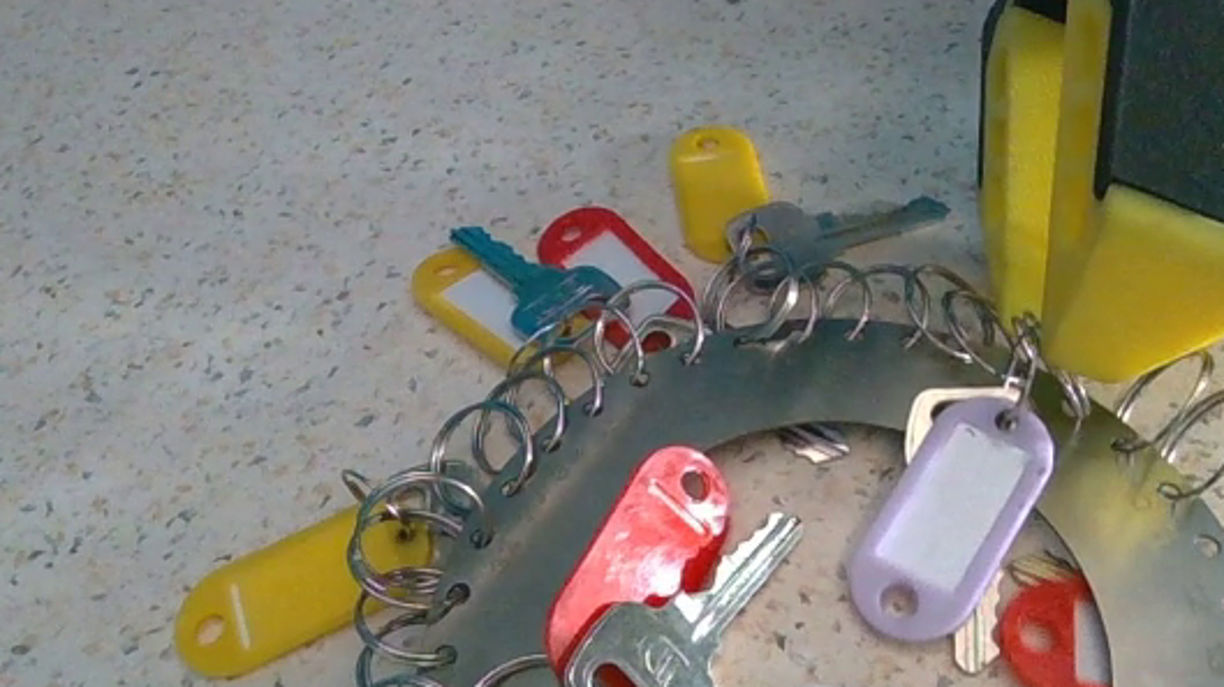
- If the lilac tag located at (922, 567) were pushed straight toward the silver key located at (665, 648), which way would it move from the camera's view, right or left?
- Left.
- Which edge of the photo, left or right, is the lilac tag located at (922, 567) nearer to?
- Right.
